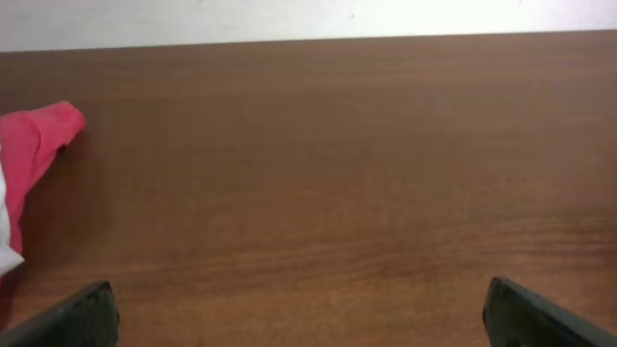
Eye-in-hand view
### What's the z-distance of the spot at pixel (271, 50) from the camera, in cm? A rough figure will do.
57 cm.

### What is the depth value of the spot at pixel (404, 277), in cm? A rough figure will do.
29 cm.

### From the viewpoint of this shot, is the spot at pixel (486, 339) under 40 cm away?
Yes.

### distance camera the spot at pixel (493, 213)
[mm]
337 mm.

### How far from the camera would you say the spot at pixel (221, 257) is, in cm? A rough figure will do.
30 cm.

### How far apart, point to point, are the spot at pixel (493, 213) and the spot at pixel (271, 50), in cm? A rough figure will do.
39 cm.

